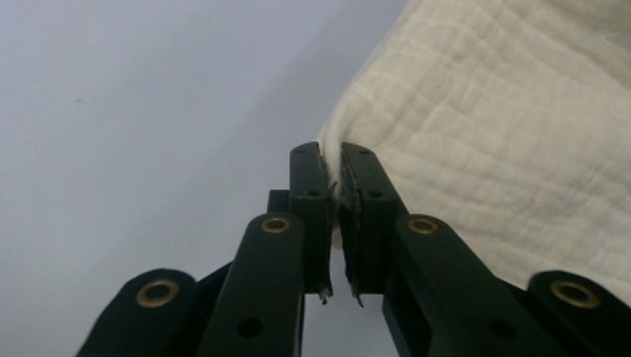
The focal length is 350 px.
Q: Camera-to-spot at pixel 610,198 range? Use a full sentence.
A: The distance from the camera to the spot at pixel 610,198 is 0.20 m.
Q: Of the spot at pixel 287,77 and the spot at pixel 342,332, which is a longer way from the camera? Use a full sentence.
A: In this photo, of the spot at pixel 287,77 and the spot at pixel 342,332, the more distant one is the spot at pixel 287,77.
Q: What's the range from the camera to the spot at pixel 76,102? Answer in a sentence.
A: The distance between the camera and the spot at pixel 76,102 comes out to 0.20 m.
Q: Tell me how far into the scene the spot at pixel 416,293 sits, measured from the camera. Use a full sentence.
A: The spot at pixel 416,293 lies at roughly 0.07 m from the camera.
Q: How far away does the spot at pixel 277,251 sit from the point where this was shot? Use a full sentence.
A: The spot at pixel 277,251 appears at a camera distance of 0.07 m.
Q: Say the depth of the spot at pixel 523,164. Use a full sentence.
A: The spot at pixel 523,164 appears at a camera distance of 0.19 m.
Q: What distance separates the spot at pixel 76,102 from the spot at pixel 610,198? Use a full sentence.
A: The spot at pixel 610,198 lies at a distance from the spot at pixel 76,102 of about 0.32 m.
